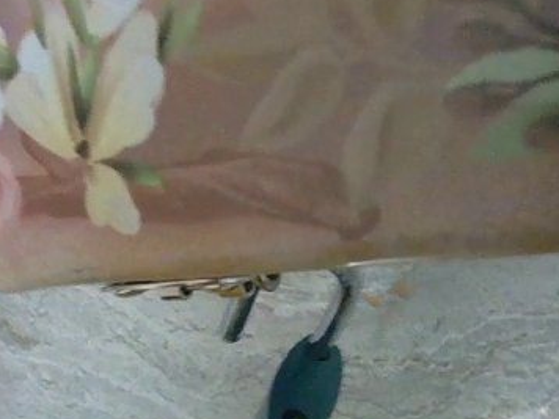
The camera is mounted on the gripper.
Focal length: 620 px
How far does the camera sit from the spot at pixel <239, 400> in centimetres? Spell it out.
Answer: Eighteen centimetres
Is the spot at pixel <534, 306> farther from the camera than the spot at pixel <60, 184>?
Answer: Yes
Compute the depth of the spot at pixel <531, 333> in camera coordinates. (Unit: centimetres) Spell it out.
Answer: Thirteen centimetres
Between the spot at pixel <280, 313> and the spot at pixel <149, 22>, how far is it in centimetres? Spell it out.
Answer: Eleven centimetres
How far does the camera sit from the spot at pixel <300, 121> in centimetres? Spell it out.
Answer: Six centimetres
